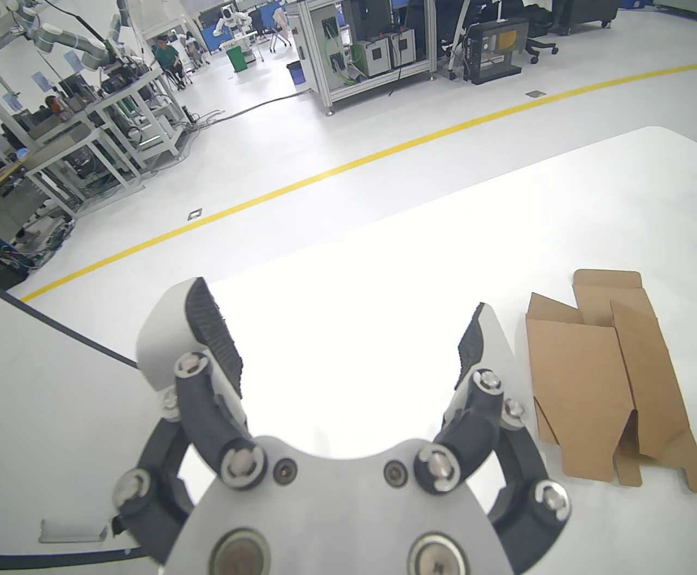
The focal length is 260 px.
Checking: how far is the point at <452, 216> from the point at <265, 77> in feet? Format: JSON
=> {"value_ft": 17.9}
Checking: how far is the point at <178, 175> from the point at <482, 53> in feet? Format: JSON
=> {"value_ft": 10.2}
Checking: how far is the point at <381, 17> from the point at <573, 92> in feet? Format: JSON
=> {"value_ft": 6.6}
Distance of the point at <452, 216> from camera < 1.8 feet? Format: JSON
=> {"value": true}
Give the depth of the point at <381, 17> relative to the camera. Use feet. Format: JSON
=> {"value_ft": 8.2}
